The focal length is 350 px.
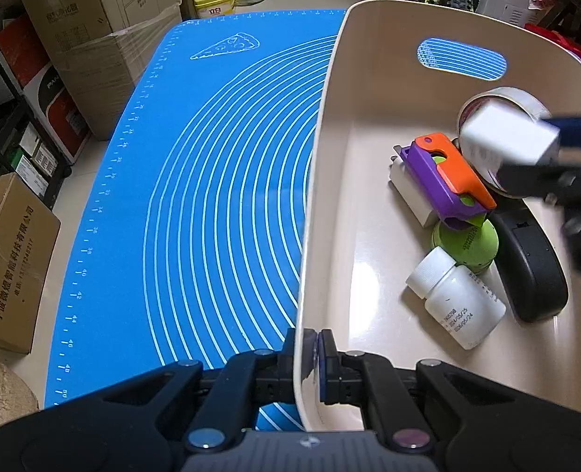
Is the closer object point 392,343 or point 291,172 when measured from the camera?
point 392,343

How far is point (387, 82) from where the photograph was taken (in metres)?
0.276

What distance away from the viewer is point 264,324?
22.6cm

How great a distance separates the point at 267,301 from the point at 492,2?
1.563m

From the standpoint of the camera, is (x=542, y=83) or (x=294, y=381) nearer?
(x=294, y=381)

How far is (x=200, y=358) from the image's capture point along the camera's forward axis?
21.7 cm

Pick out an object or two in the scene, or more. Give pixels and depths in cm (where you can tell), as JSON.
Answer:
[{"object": "beige plastic bin", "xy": [324, 145]}, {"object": "blue silicone mat", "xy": [217, 173], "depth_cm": 29.3}]

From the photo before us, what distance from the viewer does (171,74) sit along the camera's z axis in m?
0.379

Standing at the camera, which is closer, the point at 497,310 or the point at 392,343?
the point at 497,310

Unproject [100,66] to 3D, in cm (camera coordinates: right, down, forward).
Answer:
(-51.3, -45.5, 75.2)

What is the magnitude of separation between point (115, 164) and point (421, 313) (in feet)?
0.996

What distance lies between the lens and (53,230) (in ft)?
2.667

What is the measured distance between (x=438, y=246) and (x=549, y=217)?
125 millimetres

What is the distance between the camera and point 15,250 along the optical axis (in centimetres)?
65.9

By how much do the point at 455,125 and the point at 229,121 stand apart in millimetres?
217

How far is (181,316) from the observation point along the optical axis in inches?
9.14

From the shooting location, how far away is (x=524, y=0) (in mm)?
948

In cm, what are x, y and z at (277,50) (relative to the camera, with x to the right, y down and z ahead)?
(-1.9, -22.8, 38.7)
